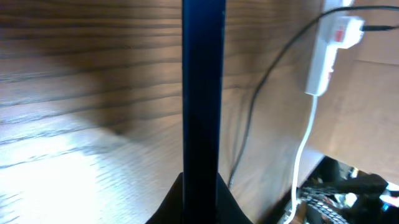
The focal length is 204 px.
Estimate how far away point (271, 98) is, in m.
0.321
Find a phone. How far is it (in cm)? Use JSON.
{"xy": [203, 87], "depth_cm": 5.5}
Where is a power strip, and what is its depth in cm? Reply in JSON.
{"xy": [327, 53], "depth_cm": 37.1}
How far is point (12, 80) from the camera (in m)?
0.102
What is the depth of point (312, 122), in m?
0.525
